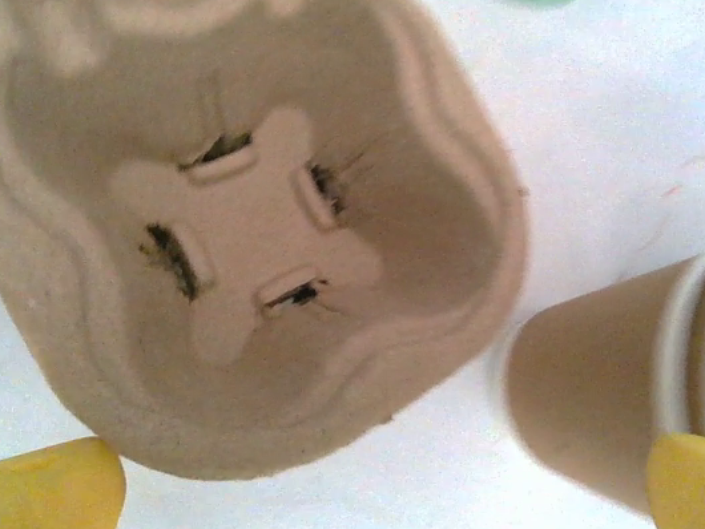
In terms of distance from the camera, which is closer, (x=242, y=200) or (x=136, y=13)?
(x=136, y=13)

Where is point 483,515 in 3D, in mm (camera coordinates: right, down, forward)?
(48, 92, 189)

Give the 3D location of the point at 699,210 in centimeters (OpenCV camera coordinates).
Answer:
(17.3, -2.7, 25.2)

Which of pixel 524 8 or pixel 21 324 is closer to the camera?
pixel 21 324

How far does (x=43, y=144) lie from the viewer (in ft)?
0.328

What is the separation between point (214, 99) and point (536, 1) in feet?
0.595

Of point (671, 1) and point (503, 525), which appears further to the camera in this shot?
point (671, 1)

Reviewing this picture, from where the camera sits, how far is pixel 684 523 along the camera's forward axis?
8.1 centimetres

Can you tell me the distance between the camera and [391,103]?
118 millimetres

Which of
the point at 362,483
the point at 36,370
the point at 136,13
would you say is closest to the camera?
the point at 136,13

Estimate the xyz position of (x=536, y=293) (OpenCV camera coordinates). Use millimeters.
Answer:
(76, 12, 213)

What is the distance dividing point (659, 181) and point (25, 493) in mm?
270

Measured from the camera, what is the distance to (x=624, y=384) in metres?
0.132

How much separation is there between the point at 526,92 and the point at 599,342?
131 millimetres

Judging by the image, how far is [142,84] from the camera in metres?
0.114

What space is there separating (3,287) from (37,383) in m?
0.080

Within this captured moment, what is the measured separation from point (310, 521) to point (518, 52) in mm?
210

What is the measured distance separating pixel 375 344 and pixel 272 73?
0.222 ft

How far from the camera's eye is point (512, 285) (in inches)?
4.61

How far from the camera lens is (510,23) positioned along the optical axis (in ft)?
0.770

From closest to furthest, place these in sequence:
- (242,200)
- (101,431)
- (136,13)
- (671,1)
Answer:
(101,431), (136,13), (242,200), (671,1)

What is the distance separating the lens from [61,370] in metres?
0.086

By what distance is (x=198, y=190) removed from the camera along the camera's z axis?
130 mm
